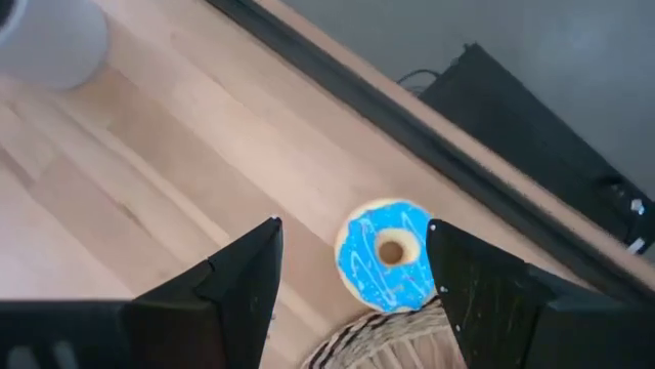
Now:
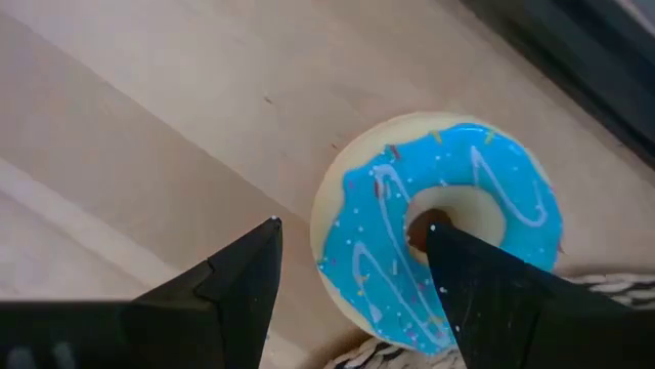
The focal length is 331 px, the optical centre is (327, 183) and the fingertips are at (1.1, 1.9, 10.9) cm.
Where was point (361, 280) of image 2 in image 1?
[354, 269]
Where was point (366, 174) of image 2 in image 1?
[357, 222]
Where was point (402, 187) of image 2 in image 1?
[373, 228]
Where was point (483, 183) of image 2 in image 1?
[407, 228]
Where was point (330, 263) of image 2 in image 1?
[341, 261]
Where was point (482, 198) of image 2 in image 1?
[408, 234]
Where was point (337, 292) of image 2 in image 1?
[344, 274]
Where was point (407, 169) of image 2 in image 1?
[375, 220]
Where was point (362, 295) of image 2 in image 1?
[355, 276]
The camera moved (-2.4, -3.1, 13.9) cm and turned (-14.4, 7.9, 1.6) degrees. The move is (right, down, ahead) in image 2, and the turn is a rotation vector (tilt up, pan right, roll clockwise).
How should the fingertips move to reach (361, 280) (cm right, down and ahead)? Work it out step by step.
Match in image 1: (354, 269)
Lens distortion: small
Without the rotation = (354, 269) rotated by (14.4, -7.9, -1.6) degrees = (309, 184)
Shift in y = 184 - 280 = -96 px
Pixels from centre = 184 - 183 = 1 px
Depth = (focal length * move down - pixels from centre * move ahead) / shift = (331 * (-3.1) - 1 * 13.9) / (-96) = (-1026.1 - 13.9) / (-96) = -1040 / (-96) = 10.8 cm
Right of the camera = (x - centre x) * depth / focal length = (361 - 327) * 10.8 / 331 = 1.1 cm
Down from the camera = (y - centre y) * depth / focal length = (280 - 183) * 10.8 / 331 = 3.2 cm
Offset = (right, down, depth) - fingertips = (1.1, 3.2, 10.8) - (1.1, 1.9, 10.9) = (0.0, 1.3, -0.1) cm
Between the fingers? maybe
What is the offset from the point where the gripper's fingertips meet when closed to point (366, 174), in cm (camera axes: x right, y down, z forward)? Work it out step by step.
Match in image 1: (357, 222)
Lens distortion: small
Without the rotation = (357, 222) rotated by (14.4, -7.9, -1.6) degrees = (311, 138)
Shift in x = 311 - 366 = -55 px
Pixels from centre = 311 - 327 = -16 px
Depth = (focal length * move right - pixels from centre * move ahead) / shift = (331 * (-2.4) - (-16) * 13.9) / (-55) = (-794.4 - (-222.4)) / (-55) = -572 / (-55) = 10.4 cm
Right of the camera = (x - centre x) * depth / focal length = (366 - 327) * 10.4 / 331 = 1.2 cm
Down from the camera = (y - centre y) * depth / focal length = (174 - 183) * 10.4 / 331 = -0.3 cm
Offset = (right, down, depth) - fingertips = (1.2, -0.3, 10.4) - (1.1, 1.9, 10.9) = (0.1, -2.2, -0.5) cm
Between the fingers? no
